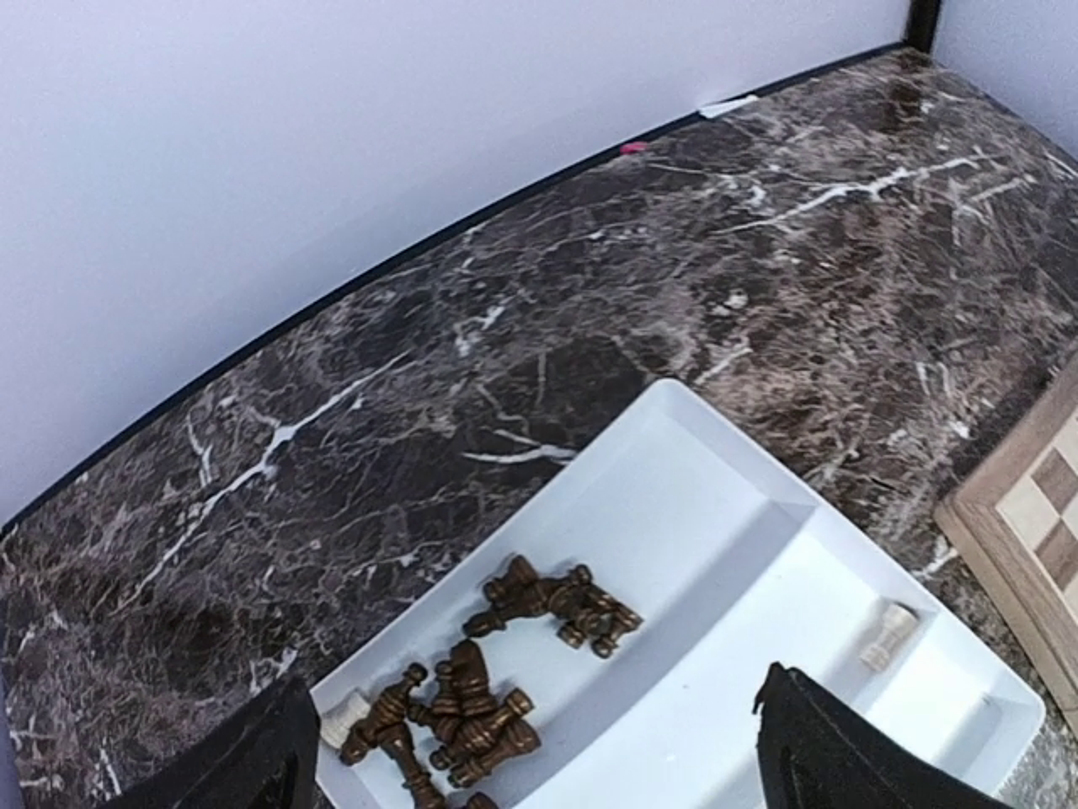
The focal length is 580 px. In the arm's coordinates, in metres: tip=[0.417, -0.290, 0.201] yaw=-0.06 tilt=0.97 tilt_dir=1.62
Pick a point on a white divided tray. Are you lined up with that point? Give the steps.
White divided tray: pixel (747, 573)
Spot straight below the gripper: (599, 715)
Gap right in the image ≈ 0.076 m
Gap up in the image ≈ 0.064 m
Image right, in the arm's axes = (cos(yaw), sin(yaw)) = (cos(-0.06), sin(-0.06)) = (0.998, -0.060)
Image up, in the arm's axes = (-sin(yaw), cos(yaw)) = (0.060, 0.998)
Move = gap right × image right + gap up × image up = 0.076 × (0.998, -0.060) + 0.064 × (0.060, 0.998) = (0.080, 0.059) m
New position = tip + move = (0.417, -0.290) + (0.080, 0.059) = (0.497, -0.231) m
Distance to move = √(0.080² + 0.059²) = 0.099 m
Lined up (within 0.02 m)? 0.099 ≥ 0.02, so no
